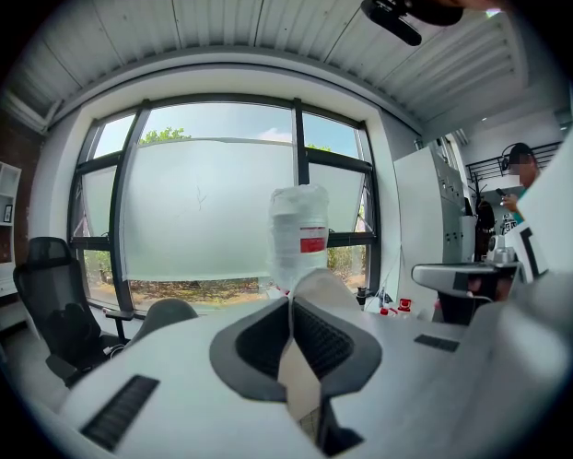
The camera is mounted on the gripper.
Input: How much distance separates the camera from the spot at <186, 181> in mm? Format: JSON
Output: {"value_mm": 978}
Input: What's the camera's distance to the spot at <296, 143> in mm? Format: JSON
Output: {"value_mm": 1149}
Input: Guess how far the spot at <364, 273> is from the lens. In mm, please. Format: JSON
Output: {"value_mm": 1533}
Input: Pick the nearer of the spot at <323, 214> and the spot at <228, 224>. Format: JSON
Output: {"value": "spot at <323, 214>"}
Input: Which object lies further away from the lens, the spot at <307, 222> or the spot at <250, 288>? Format: JSON
Output: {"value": "spot at <250, 288>"}
Input: Give me the direct distance from the spot at <323, 214> to the spot at <250, 288>. In mm, please. Format: JSON
Output: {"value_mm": 946}
Input: What's the as-the-crow-flies distance from the spot at <364, 273> to the spot at <228, 224> in mm? Format: JSON
Output: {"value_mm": 1605}
